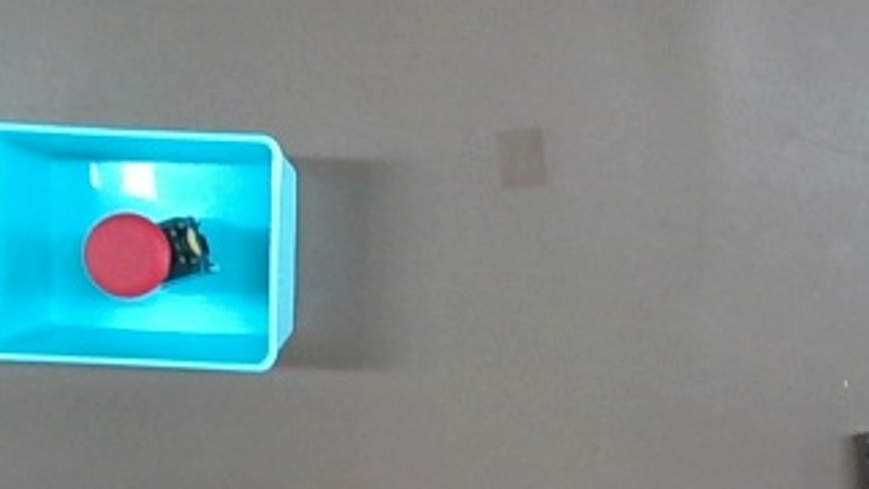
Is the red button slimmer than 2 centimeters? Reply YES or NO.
NO
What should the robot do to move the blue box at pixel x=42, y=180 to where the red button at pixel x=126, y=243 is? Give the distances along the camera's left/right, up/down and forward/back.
6.8 centimeters to the right; 3.8 centimeters down; 6.2 centimeters back
